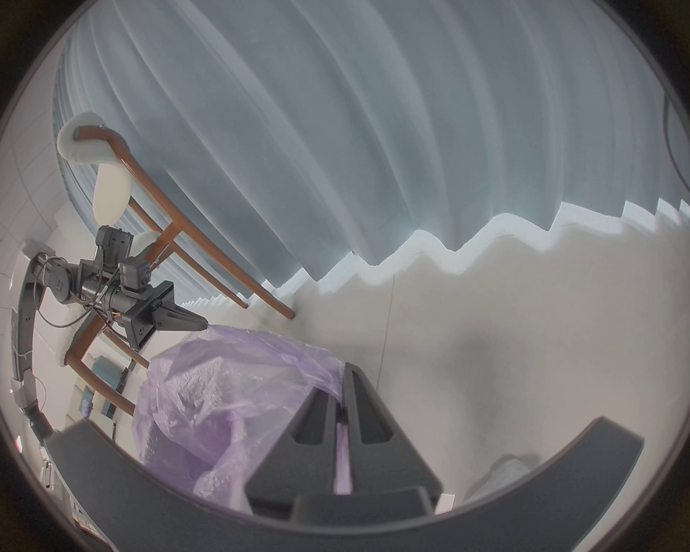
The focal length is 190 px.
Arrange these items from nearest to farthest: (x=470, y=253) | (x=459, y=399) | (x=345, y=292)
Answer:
(x=459, y=399) → (x=470, y=253) → (x=345, y=292)

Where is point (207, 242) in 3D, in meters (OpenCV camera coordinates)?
(-0.311, -0.076, 0.358)

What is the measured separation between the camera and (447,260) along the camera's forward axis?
0.384 meters

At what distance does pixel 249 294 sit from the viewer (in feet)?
2.364

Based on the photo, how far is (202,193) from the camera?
424mm

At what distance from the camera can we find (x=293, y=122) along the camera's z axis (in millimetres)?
251

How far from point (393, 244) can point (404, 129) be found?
25.1 centimetres

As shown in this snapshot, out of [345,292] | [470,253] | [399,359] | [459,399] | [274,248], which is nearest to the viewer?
[459,399]

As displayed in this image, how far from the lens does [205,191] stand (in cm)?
42.4

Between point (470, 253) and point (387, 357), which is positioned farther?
point (470, 253)

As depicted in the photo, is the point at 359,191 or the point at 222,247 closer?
the point at 359,191

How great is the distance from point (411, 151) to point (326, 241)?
305mm

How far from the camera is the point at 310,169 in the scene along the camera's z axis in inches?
12.54

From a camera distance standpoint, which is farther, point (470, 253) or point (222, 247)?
point (222, 247)

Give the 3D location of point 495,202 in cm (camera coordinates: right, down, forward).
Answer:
(33.5, -16.3, 32.5)

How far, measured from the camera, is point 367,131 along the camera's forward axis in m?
0.293

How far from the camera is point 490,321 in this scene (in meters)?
0.256

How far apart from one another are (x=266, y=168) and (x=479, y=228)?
49.5 cm

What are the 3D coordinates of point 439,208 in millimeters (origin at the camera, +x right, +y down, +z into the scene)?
(182, -129, 322)

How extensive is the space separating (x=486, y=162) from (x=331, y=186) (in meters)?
0.304

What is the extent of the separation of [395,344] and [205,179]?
0.625 metres

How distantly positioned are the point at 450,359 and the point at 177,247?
2.809 feet

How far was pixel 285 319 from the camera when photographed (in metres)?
0.509
